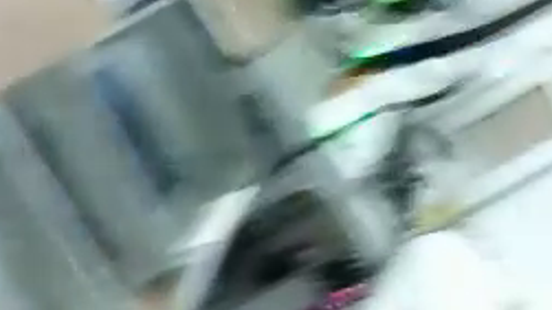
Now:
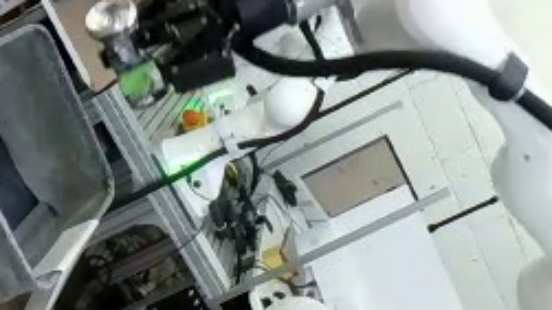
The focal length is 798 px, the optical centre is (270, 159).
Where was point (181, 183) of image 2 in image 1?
[331, 147]
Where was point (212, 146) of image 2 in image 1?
[362, 108]
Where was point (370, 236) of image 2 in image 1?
[530, 188]
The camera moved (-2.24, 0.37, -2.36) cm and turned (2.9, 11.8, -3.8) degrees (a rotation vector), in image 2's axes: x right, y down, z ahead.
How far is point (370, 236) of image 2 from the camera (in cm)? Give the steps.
Same point in image 1: (530, 188)
Lens distortion: too large to triangulate
Depth: about 190.5 cm
